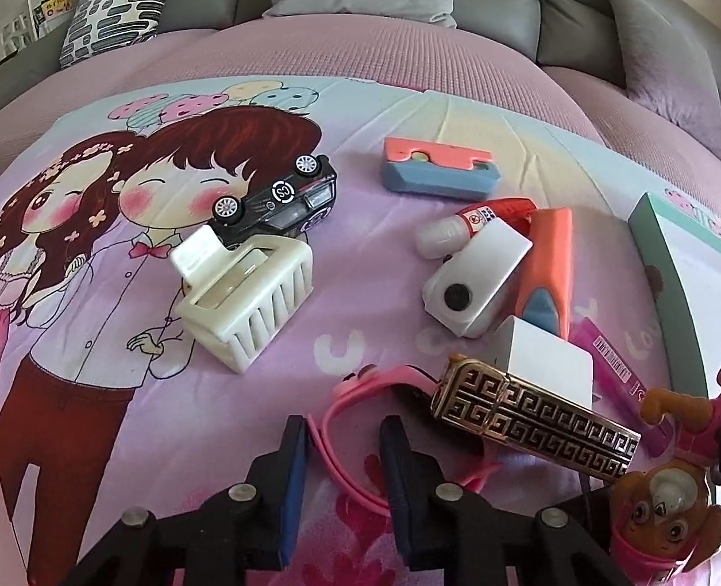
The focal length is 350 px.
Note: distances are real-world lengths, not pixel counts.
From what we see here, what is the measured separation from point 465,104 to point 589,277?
208 millimetres

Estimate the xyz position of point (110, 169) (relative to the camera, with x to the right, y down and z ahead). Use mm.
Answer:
(-182, -99, 203)

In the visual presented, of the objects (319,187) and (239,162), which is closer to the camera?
(319,187)

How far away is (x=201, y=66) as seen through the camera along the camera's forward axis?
15.02 inches

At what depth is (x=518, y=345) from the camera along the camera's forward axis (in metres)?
0.120

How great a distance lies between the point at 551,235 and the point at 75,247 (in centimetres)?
26.3

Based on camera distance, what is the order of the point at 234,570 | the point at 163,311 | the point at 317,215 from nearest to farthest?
the point at 234,570 < the point at 163,311 < the point at 317,215

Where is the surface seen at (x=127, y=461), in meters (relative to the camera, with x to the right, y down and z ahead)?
(-0.090, 0.062, 0.102)

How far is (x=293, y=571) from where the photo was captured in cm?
8.7

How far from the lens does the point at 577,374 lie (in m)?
0.117

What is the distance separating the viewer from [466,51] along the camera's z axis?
44.8 centimetres

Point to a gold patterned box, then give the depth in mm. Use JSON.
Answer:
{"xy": [531, 418], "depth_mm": 95}

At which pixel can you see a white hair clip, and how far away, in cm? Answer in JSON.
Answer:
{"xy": [243, 297], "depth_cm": 11.6}

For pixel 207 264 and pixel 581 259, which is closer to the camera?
pixel 207 264

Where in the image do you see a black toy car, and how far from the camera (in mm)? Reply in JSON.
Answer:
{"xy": [277, 199], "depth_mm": 153}

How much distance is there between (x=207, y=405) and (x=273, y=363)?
0.031m

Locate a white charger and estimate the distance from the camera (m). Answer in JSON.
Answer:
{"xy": [548, 362], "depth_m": 0.118}

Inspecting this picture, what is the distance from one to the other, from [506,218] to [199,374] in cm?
16.3

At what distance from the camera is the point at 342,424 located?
0.121 meters

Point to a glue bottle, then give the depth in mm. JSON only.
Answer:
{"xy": [467, 224], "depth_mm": 167}

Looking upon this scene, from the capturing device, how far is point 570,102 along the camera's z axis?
414 millimetres

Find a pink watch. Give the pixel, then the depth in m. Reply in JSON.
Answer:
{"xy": [371, 381], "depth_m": 0.118}

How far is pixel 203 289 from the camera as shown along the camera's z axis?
12.8 centimetres
